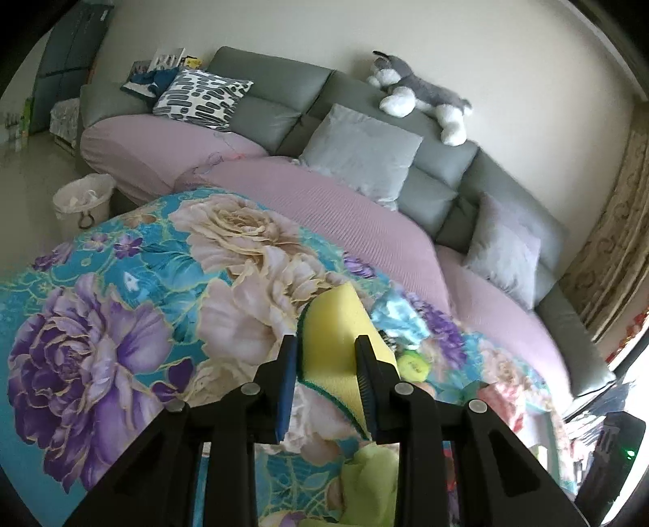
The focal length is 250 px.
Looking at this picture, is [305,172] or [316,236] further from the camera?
[305,172]

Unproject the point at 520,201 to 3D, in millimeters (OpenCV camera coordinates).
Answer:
(969, -381, 894)

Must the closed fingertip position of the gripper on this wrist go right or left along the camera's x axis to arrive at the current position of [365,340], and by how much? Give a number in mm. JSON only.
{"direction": "right", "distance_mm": 20}

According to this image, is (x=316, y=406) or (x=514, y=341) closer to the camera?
(x=316, y=406)

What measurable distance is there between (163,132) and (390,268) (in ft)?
2.889

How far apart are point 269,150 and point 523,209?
1.253 meters

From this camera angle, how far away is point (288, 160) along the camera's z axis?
0.844 m

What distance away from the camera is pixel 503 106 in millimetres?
845

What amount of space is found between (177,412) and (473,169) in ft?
4.236

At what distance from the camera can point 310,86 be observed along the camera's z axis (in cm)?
94.7

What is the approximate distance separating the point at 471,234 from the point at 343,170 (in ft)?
1.982

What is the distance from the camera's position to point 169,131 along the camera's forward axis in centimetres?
65.0

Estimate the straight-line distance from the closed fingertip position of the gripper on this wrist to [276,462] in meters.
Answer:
0.130

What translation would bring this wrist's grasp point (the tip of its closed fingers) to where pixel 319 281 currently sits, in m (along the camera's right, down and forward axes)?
(-0.005, -0.031, 0.237)

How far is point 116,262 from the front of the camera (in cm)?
22.0

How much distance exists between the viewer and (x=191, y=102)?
742 mm

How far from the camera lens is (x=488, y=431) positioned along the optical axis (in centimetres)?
5.2

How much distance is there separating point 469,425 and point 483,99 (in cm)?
154.5

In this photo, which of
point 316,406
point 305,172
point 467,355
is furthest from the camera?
point 305,172

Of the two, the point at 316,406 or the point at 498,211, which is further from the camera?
the point at 498,211

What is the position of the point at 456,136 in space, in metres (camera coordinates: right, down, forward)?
(0.574, -0.617, 0.835)

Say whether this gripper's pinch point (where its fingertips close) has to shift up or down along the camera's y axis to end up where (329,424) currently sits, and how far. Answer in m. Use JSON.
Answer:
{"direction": "down", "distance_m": 0.107}

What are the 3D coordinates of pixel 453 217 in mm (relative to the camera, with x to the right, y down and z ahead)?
(568, -268, 960)

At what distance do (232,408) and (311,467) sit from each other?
0.537ft

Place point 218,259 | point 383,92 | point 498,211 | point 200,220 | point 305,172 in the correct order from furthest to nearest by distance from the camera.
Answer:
1. point 383,92
2. point 498,211
3. point 305,172
4. point 200,220
5. point 218,259

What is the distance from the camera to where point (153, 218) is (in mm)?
301

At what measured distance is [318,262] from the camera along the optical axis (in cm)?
40.3
